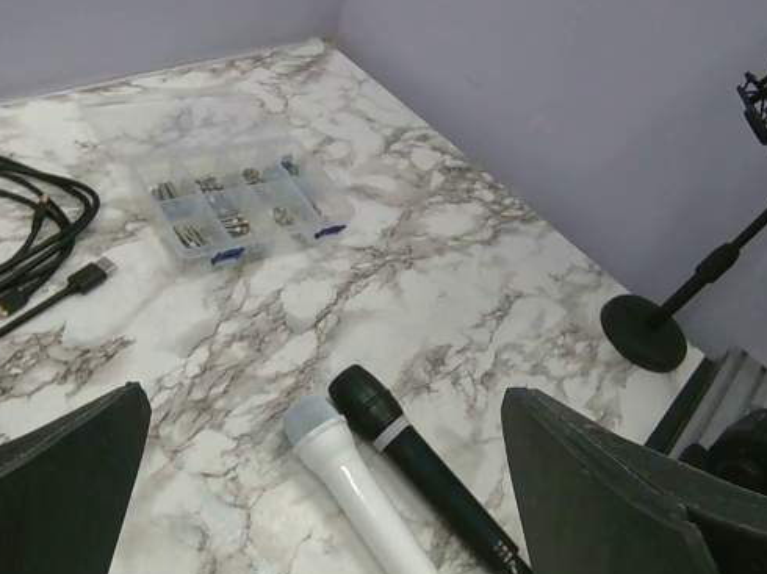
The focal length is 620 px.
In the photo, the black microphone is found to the right of the gripper.
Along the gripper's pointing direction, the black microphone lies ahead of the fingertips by 7.3 inches.
